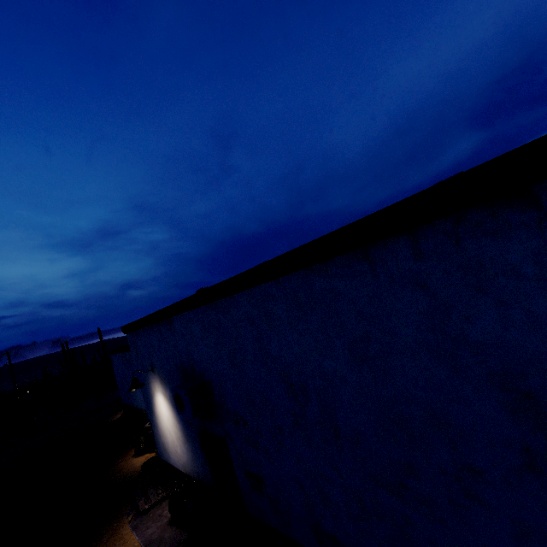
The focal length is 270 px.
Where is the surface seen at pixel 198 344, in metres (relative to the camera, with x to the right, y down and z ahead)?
(-1.51, 1.43, 5.54)

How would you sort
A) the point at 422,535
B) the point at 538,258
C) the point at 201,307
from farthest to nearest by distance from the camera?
the point at 201,307, the point at 422,535, the point at 538,258

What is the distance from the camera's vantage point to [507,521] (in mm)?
2256

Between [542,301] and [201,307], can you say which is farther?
[201,307]

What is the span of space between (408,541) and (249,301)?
10.8 feet

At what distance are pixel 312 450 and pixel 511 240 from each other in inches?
134

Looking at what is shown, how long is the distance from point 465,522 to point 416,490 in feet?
1.36

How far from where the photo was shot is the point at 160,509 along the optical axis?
7344mm

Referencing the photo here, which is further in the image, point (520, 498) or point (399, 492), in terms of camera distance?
point (399, 492)

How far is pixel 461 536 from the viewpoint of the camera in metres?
2.54

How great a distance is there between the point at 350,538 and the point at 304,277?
3.41 metres

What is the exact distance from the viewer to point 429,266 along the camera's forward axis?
7.71 feet

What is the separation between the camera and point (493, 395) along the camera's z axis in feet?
7.15

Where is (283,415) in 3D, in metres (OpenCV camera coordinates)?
(0.15, 2.10, 4.04)

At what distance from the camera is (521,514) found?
2.18m

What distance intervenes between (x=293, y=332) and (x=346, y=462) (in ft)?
5.54

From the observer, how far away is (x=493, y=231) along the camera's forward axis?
201 cm

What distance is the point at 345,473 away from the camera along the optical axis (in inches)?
133

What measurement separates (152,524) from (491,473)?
26.8 feet

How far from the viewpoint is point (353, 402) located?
10.3 feet

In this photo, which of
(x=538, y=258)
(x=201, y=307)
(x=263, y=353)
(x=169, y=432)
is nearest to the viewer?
(x=538, y=258)

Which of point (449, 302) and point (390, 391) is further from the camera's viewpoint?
point (390, 391)

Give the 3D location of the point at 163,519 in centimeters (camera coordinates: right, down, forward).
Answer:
(-279, 624, 694)
